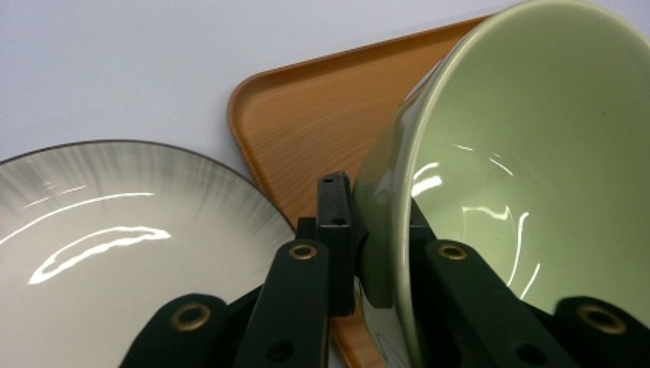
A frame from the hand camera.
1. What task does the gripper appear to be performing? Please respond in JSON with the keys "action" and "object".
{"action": "grasping by the rim", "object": "green bowl"}
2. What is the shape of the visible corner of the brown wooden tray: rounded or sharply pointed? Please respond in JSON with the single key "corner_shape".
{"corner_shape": "rounded"}
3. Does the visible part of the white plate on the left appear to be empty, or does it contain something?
It appears empty
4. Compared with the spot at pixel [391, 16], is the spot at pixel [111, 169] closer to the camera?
Yes
